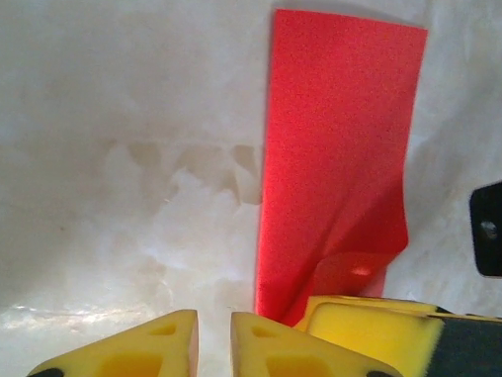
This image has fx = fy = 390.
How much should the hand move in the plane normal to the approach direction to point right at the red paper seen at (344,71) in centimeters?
Right by 5.0 centimetres, up by 4.7 centimetres.
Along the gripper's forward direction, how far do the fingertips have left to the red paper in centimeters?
Roughly 8.6 centimetres.
